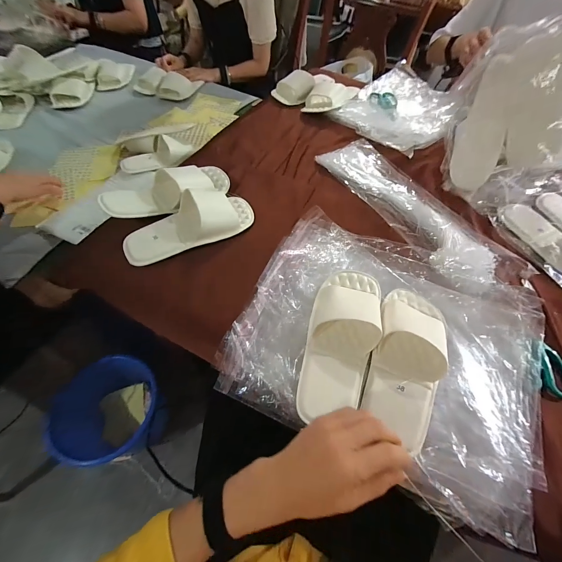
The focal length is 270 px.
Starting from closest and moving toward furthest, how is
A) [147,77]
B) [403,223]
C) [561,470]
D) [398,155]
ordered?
[561,470], [403,223], [398,155], [147,77]

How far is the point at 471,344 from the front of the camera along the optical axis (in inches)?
15.68

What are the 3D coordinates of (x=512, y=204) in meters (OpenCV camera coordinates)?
(0.490, -0.163, 0.577)

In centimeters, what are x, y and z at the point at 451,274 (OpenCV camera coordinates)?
(28.3, -1.1, 45.2)

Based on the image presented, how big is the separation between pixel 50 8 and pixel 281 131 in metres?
1.391

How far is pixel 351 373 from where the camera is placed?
369 millimetres

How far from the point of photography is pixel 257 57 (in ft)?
3.558

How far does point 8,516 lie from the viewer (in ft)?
2.666

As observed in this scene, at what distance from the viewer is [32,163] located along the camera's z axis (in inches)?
30.80

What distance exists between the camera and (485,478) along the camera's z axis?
0.313 m

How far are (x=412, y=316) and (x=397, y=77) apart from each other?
2.730ft

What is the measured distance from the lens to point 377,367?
376 millimetres

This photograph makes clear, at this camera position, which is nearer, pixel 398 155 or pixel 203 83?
pixel 398 155

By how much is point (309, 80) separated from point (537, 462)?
93.6 centimetres

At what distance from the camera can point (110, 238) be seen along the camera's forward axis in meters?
0.470

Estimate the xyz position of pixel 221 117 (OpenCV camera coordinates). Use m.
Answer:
(-0.204, -0.556, 0.926)

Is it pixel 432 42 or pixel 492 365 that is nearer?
pixel 492 365

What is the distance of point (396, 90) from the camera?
0.831 meters

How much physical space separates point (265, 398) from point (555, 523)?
13.75 inches

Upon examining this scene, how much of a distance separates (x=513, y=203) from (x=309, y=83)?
2.001 feet

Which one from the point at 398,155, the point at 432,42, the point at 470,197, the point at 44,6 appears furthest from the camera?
the point at 44,6

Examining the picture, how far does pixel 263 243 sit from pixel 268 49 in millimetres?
1007
